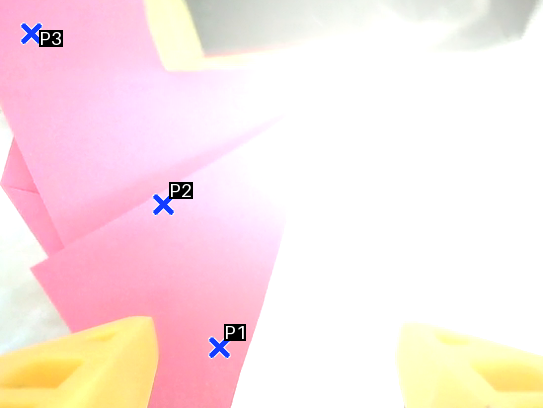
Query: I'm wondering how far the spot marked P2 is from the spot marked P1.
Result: 4.1cm.
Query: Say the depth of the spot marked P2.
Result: 10.0cm.
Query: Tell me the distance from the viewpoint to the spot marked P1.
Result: 10.4cm.
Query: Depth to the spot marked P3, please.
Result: 11.8cm.
